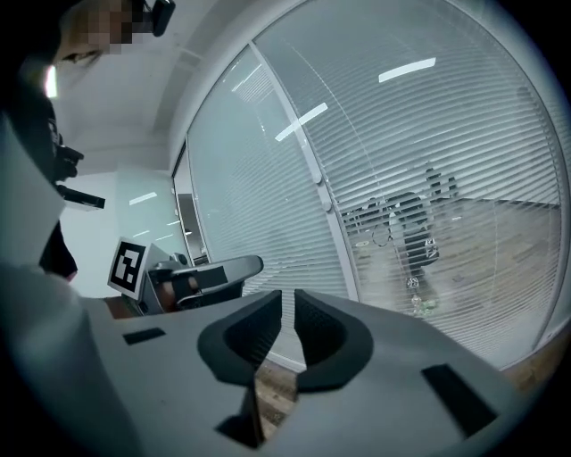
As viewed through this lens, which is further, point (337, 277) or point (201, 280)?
point (337, 277)

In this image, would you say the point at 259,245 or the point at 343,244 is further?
the point at 259,245

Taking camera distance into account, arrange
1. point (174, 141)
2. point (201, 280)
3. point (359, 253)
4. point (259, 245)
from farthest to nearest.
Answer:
point (174, 141), point (259, 245), point (359, 253), point (201, 280)

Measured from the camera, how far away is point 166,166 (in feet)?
5.512

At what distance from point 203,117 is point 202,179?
23.35 inches

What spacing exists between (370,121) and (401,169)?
7.25 inches

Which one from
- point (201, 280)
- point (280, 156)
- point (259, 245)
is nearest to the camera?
point (201, 280)

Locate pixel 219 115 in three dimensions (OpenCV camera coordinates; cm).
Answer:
(-48.4, -81.1, 76.1)

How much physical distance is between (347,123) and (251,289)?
39.56 inches

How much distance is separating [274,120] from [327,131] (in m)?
0.279

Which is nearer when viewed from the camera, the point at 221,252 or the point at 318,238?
the point at 318,238

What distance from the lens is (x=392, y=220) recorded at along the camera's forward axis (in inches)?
13.88

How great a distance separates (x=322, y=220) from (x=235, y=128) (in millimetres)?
752

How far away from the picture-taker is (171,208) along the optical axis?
170.5 cm

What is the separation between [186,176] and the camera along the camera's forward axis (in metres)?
1.719

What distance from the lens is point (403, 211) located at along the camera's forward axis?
328 millimetres

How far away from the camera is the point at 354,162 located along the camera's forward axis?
1.284 ft

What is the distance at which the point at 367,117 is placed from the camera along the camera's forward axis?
0.331 m

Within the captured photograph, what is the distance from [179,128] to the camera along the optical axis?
1.273 meters

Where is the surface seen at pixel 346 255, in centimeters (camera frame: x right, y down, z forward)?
(20.8, 10.1, 43.7)

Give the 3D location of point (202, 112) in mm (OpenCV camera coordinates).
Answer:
(-769, -1052, 906)

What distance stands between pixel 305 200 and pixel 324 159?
16.9 centimetres

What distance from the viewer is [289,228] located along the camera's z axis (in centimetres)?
58.6
